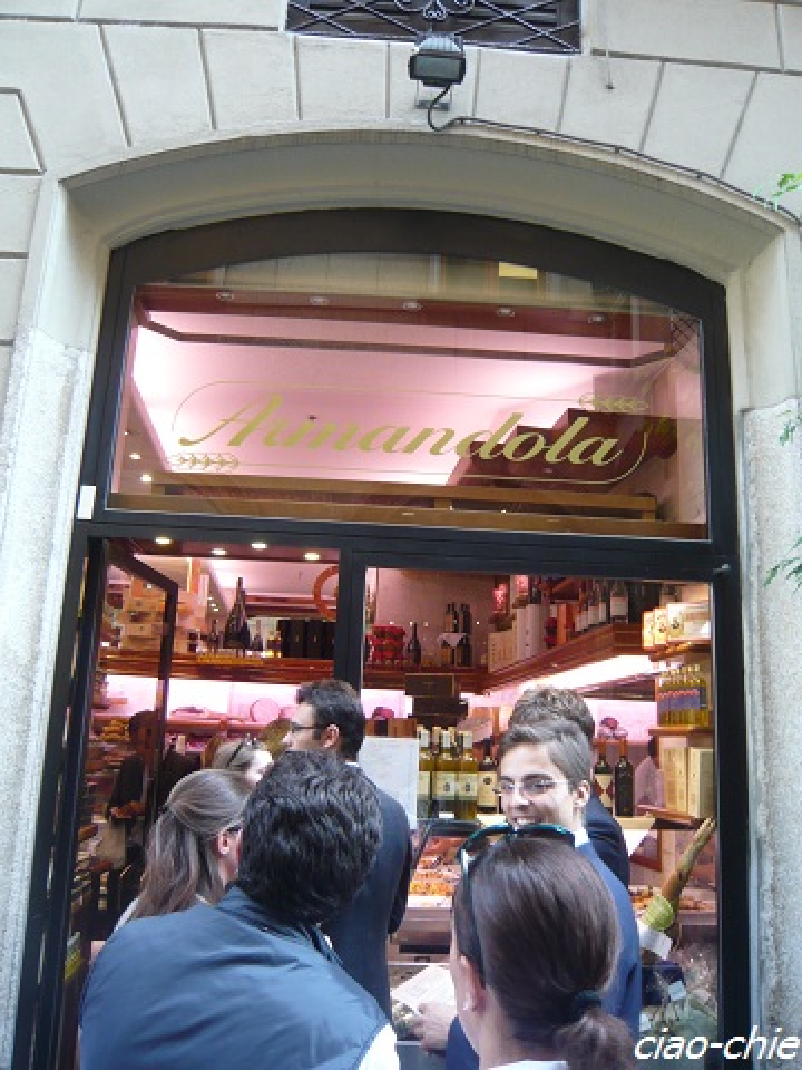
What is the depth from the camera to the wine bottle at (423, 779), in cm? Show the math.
Opposite edges: (425, 728), (424, 820)
Physical size across the view: about 34.1 cm
Size in the image = sqrt((425 - 424)^2 + (820 - 728)^2) = 92 px
Focal length: about 870 px
Depth = focal length * physical size / size in the image = 870 * 34.1 / 92 = 322.5 cm
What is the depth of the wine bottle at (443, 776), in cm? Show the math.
Opposite edges: (447, 729), (443, 813)
Physical size across the view: about 30.7 cm
Size in the image = sqrt((447 - 443)^2 + (813 - 729)^2) = 84 px
Depth = focal length * physical size / size in the image = 870 * 30.7 / 84 = 318.0 cm
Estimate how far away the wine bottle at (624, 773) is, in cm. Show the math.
Opposite edges: (623, 739), (624, 817)
Physical size across the view: about 31.4 cm
Size in the image = sqrt((624 - 623)^2 + (817 - 739)^2) = 78 px
Depth = focal length * physical size / size in the image = 870 * 31.4 / 78 = 350.2 cm
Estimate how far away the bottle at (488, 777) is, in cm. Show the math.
Opposite edges: (485, 740), (487, 814)
Physical size across the view: about 29.0 cm
Size in the image = sqrt((487 - 485)^2 + (814 - 740)^2) = 74 px
Depth = focal length * physical size / size in the image = 870 * 29.0 / 74 = 340.9 cm
